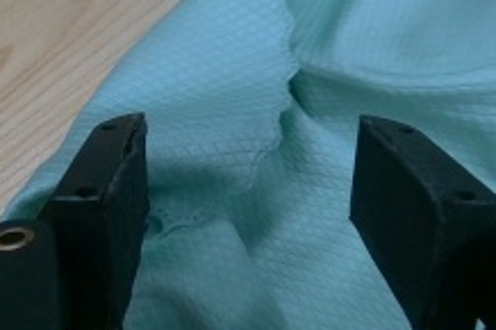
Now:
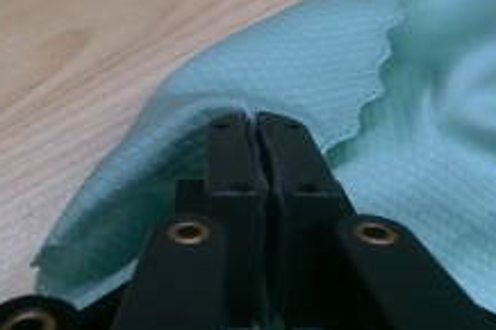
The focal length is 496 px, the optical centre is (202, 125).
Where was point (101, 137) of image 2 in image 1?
[25, 143]
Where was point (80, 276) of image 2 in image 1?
hidden
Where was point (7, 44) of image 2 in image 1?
out of view
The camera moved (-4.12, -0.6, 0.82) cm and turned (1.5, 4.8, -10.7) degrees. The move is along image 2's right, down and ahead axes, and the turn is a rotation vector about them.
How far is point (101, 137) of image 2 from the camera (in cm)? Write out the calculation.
In image 1: (25, 143)
Lens distortion: small
With the camera's turn undone = (25, 143) rotated by (-1.5, -4.8, 10.7) degrees = (-25, 118)
Disparity in x = -25 − 101 = -126 px
Pixels from centre = -25 − 202 = -227 px
Depth = (focal length × move right − pixels from centre × move ahead) / disparity = (496 × (-4.12) − (-227) × 0.82) / (-126) = (-2043.52 − (-186.14)) / (-126) = -1857.38 / (-126) = 14.7 cm
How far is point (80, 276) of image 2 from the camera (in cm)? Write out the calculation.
In image 1: hidden, so can't triangulate
Estimated depth ≈ 10.9 cm
